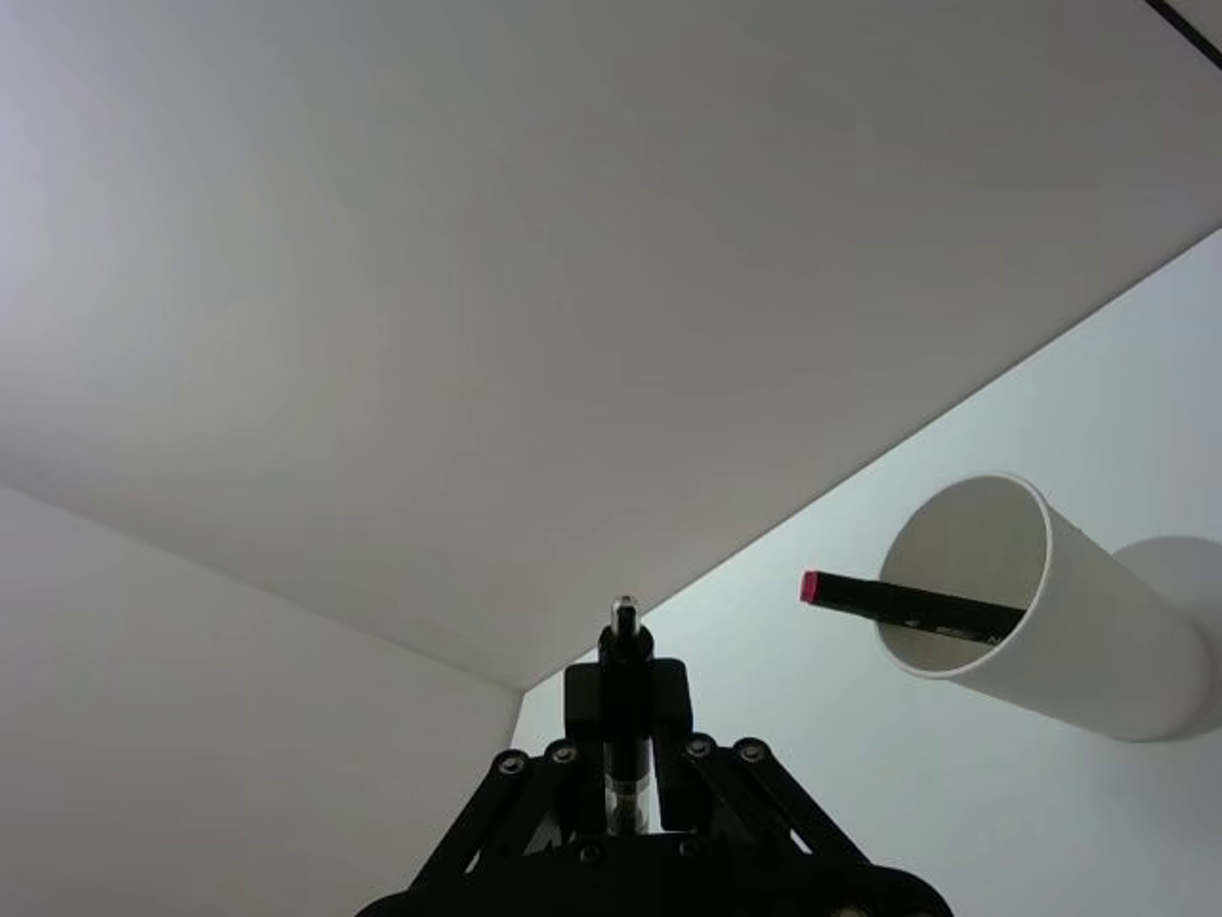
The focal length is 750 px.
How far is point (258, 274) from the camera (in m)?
0.534
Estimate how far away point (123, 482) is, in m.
0.789
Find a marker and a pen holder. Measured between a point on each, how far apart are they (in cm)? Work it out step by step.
Marker: at (911, 608), depth: about 31.5 cm
Pen holder: at (1032, 612), depth: about 25.7 cm
Difference in the image plane: about 2.1 cm
Depth difference = 31.5 - 25.7 = 5.8 cm
Straight-line distance = sqrt(difference in the image plane^2 + depth difference^2) = sqrt(2.1^2 + 5.8^2) = 6.2 cm
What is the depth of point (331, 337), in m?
0.570
